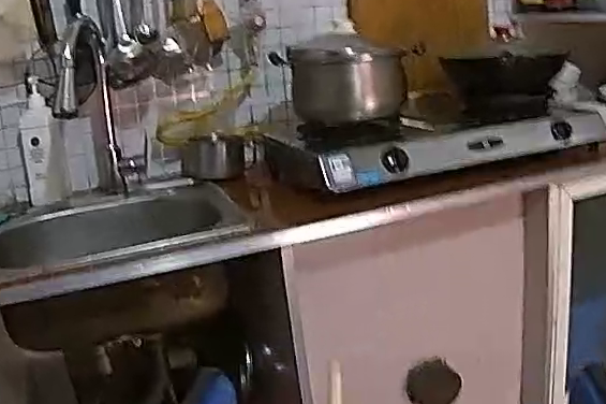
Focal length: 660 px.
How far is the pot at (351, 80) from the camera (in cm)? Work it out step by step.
Real size ≈ 25.8 cm
Edges: (292, 104), (408, 50)
Apparent size = sqrt((408 - 292)^2 + (104 - 50)^2) = 128 px
Distance = focal length * real size / apparent size = 660 * 25.8 / 128 = 133.0 cm
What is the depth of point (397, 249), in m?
1.24
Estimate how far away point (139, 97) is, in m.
1.40
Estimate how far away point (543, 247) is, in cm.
138.4
